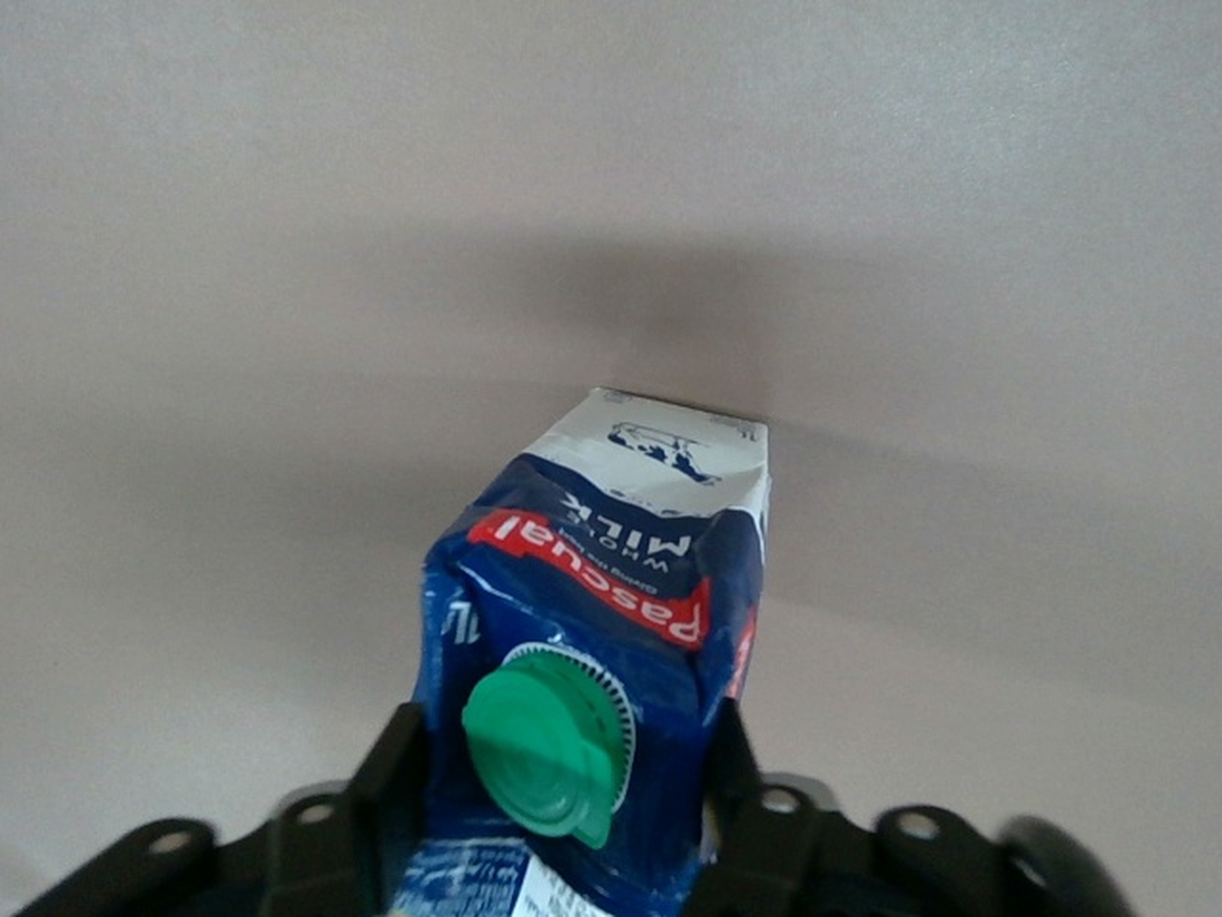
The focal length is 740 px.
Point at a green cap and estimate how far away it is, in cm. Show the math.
Location: (545, 736)
Edge pixels: (463, 717), (628, 767)
Size in pixels = sqrt((628 - 463)**2 + (767 - 717)**2) = 172 px
True size ~ 3.3 cm
Distance = focal length * true size / size in pixels = 740 * 3.3 / 172 = 14.2 cm
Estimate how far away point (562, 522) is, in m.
0.17
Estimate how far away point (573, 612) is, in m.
0.14
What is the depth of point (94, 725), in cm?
46.3
